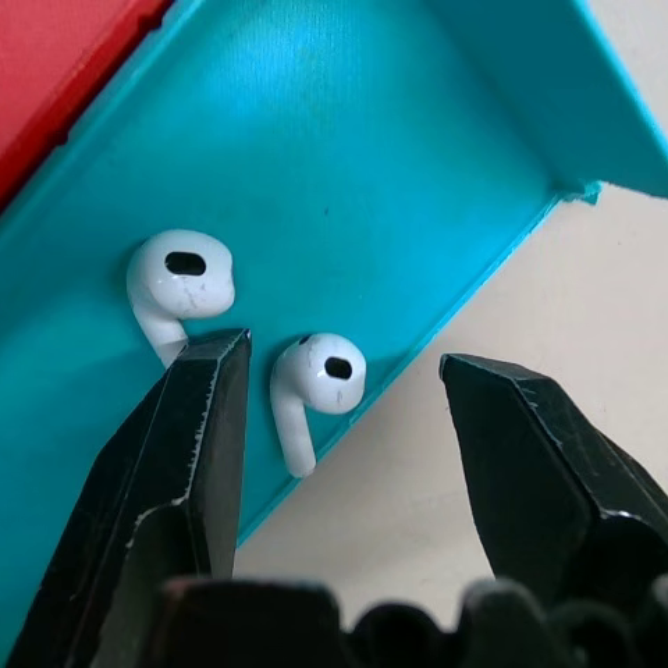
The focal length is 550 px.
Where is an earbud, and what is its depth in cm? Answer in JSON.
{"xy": [319, 375], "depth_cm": 10.1}
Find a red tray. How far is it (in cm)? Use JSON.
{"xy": [21, 66], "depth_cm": 8.0}
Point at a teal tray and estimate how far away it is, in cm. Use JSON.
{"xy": [370, 149], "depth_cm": 10.1}
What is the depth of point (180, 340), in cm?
9.8
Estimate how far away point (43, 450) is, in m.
0.101
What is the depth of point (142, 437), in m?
0.070
